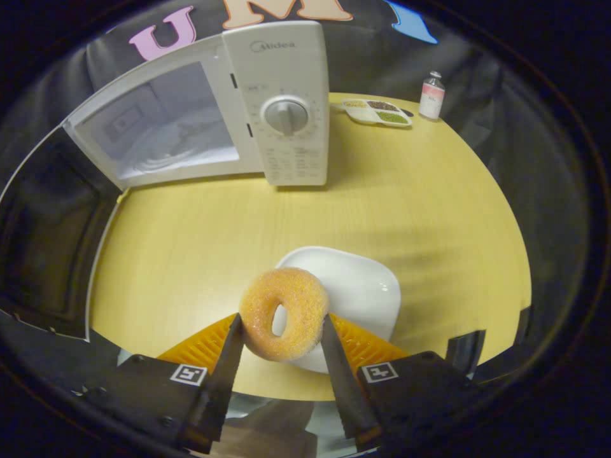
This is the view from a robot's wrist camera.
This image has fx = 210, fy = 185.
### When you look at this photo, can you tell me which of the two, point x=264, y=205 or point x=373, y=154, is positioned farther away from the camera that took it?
point x=373, y=154

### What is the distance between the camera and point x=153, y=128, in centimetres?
33.8

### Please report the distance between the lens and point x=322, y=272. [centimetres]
21.4

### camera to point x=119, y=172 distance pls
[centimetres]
26.3

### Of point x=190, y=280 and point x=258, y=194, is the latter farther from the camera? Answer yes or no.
Yes

